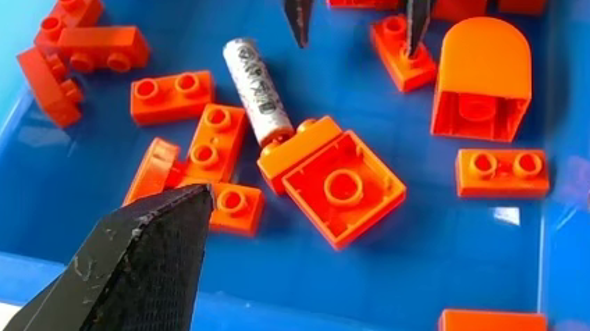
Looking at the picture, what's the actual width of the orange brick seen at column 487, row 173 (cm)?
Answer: 1.6
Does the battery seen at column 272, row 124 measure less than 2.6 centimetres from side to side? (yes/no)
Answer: yes
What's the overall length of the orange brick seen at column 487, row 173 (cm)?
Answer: 3.1
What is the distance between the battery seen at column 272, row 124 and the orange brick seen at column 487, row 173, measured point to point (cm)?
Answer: 7.4
